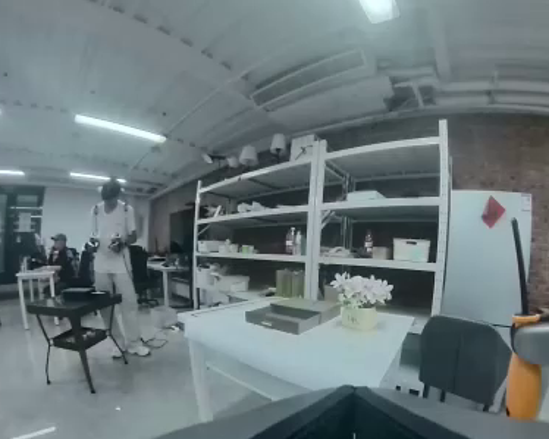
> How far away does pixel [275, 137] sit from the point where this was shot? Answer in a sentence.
Its depth is about 236.3 centimetres.
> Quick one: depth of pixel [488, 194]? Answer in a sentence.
It's 96.2 centimetres away.
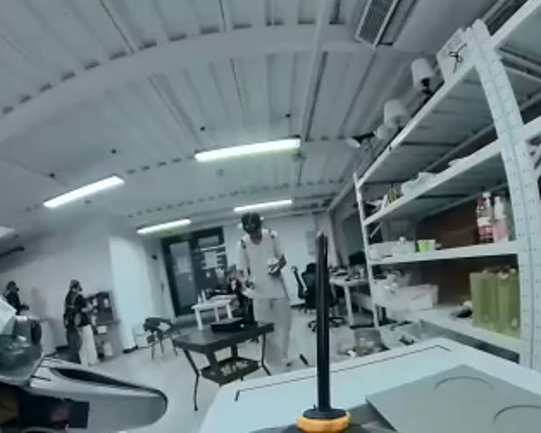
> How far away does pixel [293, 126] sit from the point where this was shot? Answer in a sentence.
Its depth is about 348.8 centimetres.
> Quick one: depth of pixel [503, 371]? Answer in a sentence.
It's 29.0 centimetres away.
